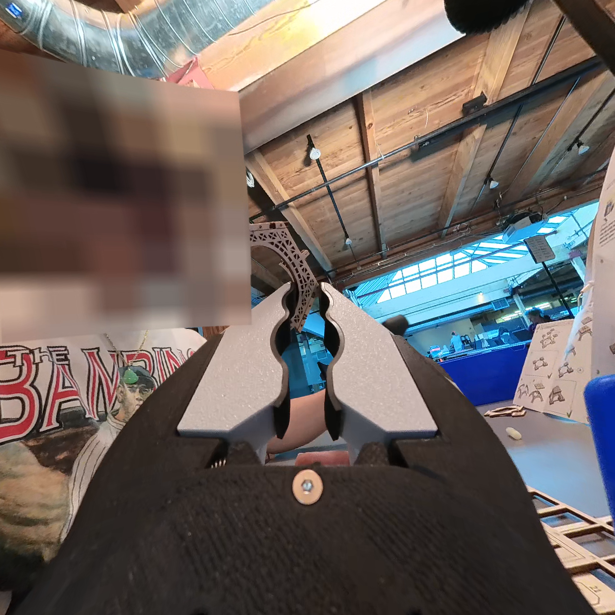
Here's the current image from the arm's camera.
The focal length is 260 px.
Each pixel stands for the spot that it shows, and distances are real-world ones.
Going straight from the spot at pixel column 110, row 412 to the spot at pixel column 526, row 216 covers 20.3 ft.
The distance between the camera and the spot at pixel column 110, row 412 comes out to 1.0 ft.
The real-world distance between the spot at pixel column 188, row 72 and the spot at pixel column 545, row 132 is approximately 15.4 ft.
